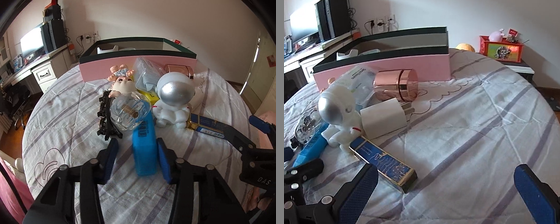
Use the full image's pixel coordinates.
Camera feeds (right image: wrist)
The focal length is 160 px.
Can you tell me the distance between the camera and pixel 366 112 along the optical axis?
186mm

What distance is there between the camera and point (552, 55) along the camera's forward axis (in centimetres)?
113.5

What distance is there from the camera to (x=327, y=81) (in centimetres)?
28.9

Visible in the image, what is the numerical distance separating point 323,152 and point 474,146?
17.2cm

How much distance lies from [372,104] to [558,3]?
1.718 metres

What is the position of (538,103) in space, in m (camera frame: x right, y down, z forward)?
(0.161, -0.014, 0.186)

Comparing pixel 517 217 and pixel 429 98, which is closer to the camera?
pixel 517 217

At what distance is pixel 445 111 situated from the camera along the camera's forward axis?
196 millimetres

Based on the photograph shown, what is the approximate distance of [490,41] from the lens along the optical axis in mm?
1049

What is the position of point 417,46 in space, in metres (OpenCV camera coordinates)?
(-0.016, -0.192, 0.449)

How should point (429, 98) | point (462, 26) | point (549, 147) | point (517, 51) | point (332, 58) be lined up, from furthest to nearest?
point (462, 26), point (517, 51), point (332, 58), point (429, 98), point (549, 147)

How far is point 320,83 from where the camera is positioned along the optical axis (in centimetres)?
29.5

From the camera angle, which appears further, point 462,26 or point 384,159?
point 462,26

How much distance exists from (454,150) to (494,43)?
1.172 metres

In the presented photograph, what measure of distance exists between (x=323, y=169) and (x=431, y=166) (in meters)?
0.118

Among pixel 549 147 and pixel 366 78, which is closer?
pixel 549 147

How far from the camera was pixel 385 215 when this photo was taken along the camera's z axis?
10.4 cm

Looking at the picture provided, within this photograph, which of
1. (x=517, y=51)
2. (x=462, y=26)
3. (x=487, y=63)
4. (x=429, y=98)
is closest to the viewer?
(x=429, y=98)

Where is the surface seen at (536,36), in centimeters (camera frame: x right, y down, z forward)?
(99.9, -71.1, 108.9)

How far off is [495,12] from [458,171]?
1404mm

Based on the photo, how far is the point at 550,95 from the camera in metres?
1.348

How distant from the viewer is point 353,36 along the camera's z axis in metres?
1.243

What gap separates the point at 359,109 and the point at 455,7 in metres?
1.287
